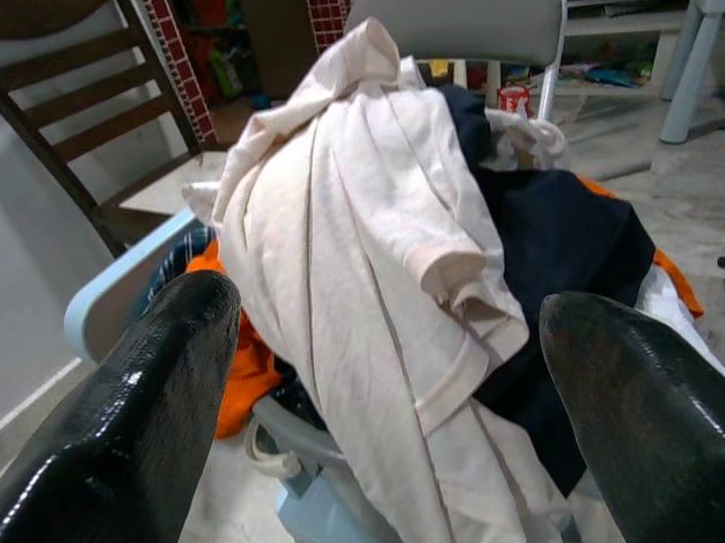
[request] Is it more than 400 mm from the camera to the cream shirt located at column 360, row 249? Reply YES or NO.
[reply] NO
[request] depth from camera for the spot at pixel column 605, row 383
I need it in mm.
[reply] About 80 mm from the camera.
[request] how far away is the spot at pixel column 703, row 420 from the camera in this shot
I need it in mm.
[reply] It's about 60 mm away.
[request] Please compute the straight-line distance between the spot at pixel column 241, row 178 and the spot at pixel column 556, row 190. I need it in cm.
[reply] Straight line: 19.8 cm.
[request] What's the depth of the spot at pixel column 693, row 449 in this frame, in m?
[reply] Approximately 0.060 m.
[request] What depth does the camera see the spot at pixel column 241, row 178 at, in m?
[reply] Close to 0.305 m.
